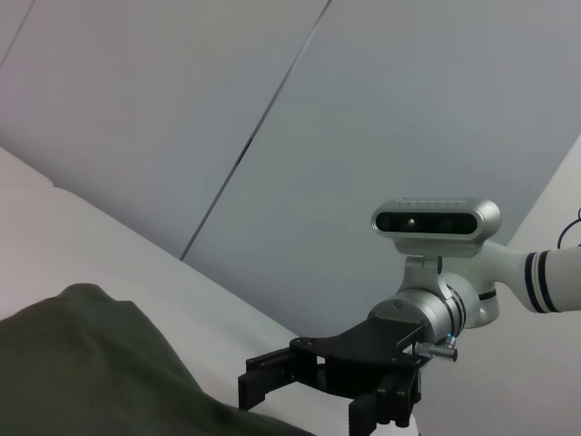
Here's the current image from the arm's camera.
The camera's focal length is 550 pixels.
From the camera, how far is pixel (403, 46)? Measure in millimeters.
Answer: 779 mm
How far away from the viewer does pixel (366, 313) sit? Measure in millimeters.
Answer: 822 mm
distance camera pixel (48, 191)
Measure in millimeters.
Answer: 770 mm
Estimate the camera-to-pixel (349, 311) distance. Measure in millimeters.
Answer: 826 mm
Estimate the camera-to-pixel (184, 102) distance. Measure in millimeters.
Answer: 831 mm
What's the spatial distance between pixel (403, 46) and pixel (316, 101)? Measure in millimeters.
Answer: 141 mm
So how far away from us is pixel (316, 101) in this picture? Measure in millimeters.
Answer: 802 mm
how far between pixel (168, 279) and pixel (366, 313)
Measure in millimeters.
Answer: 301 mm
